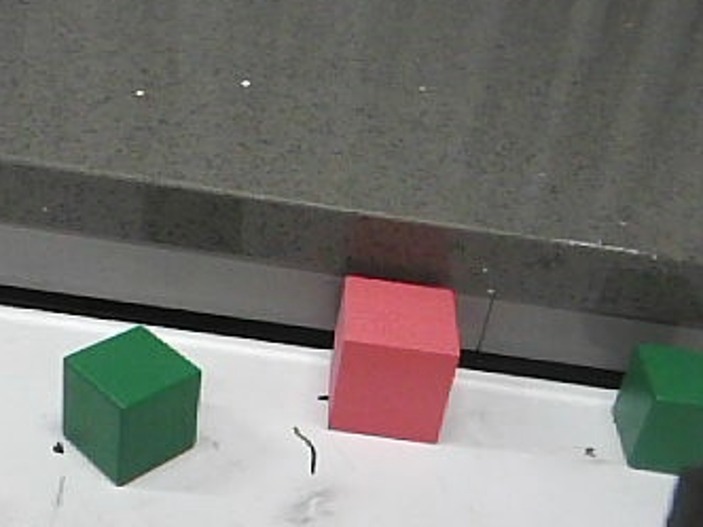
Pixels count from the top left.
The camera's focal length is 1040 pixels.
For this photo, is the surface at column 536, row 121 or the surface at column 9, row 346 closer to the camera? the surface at column 9, row 346
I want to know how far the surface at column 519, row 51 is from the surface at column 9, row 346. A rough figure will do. ~0.45 meters
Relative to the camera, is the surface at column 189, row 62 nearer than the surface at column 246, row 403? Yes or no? no
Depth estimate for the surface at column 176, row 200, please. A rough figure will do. ~0.55 meters
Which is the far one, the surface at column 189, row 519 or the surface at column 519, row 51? the surface at column 519, row 51
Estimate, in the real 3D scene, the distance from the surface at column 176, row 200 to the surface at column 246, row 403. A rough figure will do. ~0.11 meters
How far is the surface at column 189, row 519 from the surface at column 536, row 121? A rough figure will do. ~0.36 meters
